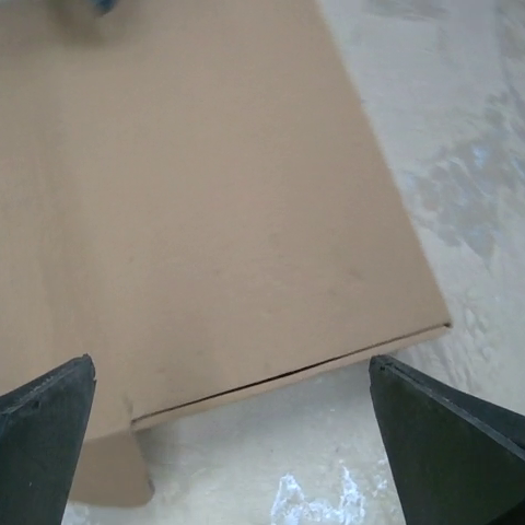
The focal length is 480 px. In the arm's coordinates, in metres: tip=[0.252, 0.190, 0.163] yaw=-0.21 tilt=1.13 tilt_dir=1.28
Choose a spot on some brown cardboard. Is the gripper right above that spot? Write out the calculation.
Brown cardboard: pixel (199, 245)
Where the gripper would land: (202, 377)
Offset right in the picture ~ -0.003 m
Offset up in the picture ~ 0.069 m
Picture right, in the arm's axes = (cos(yaw), sin(yaw)) = (cos(-0.21), sin(-0.21)) = (0.978, -0.208)
Picture up, in the arm's axes = (-sin(yaw), cos(yaw)) = (0.208, 0.978)
Move = offset right * picture right + offset up * picture up = -0.003 * (0.978, -0.208) + 0.069 * (0.208, 0.978) = (0.011, 0.068) m
Goal = tip + move = (0.252, 0.190) + (0.011, 0.068) = (0.263, 0.258) m
Distance to move = sqrt(0.011**2 + 0.068**2) = 0.069 m
Lined up (within 0.02 m)? 0.069 >= 0.02, so no
